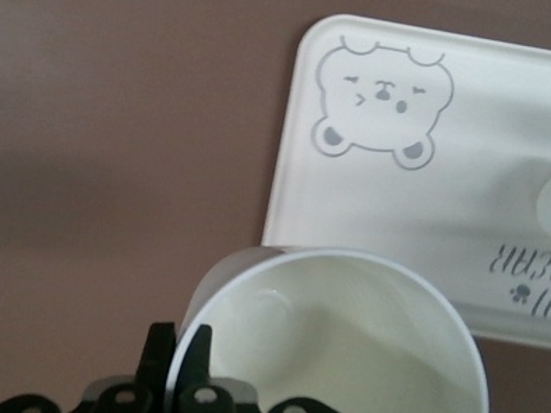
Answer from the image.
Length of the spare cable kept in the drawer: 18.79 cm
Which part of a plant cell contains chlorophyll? The chloroplast
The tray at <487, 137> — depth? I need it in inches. 16.6 inches
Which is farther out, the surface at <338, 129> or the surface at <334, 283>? the surface at <338, 129>
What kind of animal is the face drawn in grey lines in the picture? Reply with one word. Bear
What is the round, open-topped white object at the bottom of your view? It is a white cup.
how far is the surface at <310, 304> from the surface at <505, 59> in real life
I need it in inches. 11.6 inches
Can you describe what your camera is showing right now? A white cup held near black gripper fingers sits in front of a white tray with a cartoon drawing, all on a plain brown surface.
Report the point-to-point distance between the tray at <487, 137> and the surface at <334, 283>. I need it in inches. 10.7 inches
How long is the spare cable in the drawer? 18.79 cm
